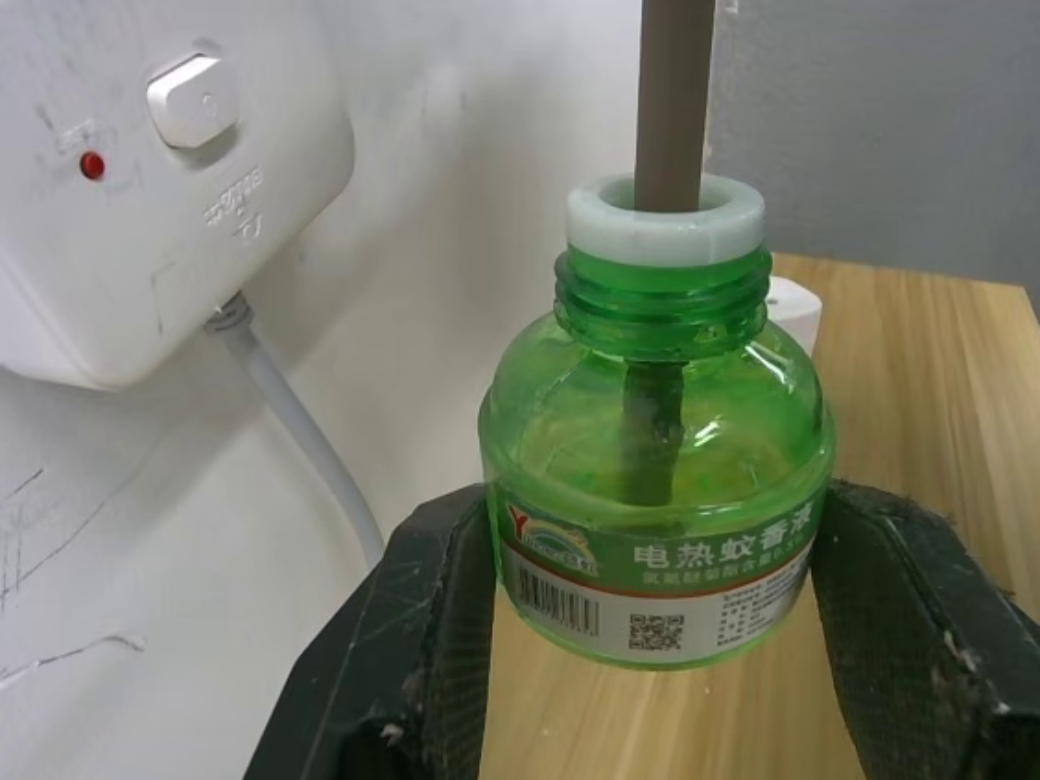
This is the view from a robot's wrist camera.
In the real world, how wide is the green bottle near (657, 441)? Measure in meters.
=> 0.043
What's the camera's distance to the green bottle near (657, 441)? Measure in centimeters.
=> 7.9
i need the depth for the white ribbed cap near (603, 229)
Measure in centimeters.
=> 7.3
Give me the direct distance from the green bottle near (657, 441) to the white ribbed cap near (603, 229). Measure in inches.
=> 0.9
